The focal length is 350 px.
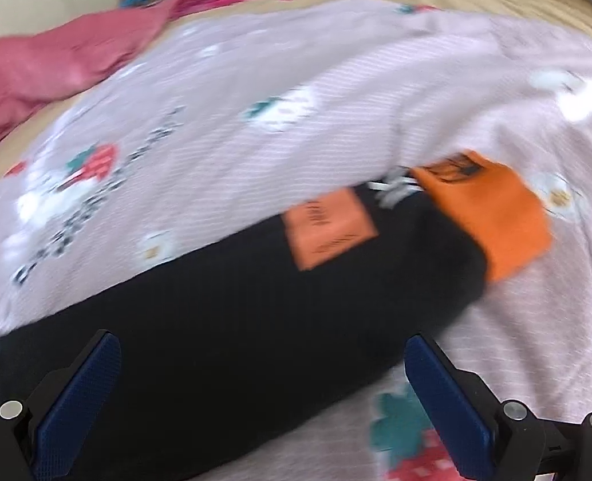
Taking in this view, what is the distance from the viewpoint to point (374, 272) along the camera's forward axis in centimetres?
15.7

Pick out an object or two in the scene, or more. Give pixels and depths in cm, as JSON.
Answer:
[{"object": "orange cuff", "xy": [488, 211], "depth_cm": 14.4}]

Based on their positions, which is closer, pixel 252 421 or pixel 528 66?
pixel 252 421

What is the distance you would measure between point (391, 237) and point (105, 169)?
0.315 metres

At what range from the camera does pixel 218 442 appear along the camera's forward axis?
0.127m

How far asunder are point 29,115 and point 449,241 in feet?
3.851

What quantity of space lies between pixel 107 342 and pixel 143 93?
460 mm

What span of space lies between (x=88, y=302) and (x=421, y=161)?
0.777ft

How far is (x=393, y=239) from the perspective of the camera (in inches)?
6.40

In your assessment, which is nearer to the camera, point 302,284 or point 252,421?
point 252,421

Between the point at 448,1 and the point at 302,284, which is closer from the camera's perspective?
the point at 302,284

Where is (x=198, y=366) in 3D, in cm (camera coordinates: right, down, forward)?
(-4.5, 6.0, 15.4)

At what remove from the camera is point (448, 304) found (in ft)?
0.437

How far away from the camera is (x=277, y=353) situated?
14.8cm

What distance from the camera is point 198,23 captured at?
2.112ft

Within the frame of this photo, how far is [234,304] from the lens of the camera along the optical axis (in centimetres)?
17.2

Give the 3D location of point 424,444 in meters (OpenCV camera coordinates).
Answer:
(0.047, 0.072, 0.104)

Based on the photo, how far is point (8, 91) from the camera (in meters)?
0.736
